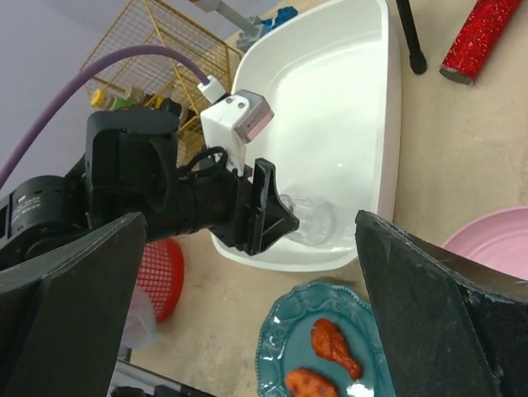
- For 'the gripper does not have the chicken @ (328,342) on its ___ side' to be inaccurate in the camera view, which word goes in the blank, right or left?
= right
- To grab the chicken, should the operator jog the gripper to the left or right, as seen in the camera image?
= right
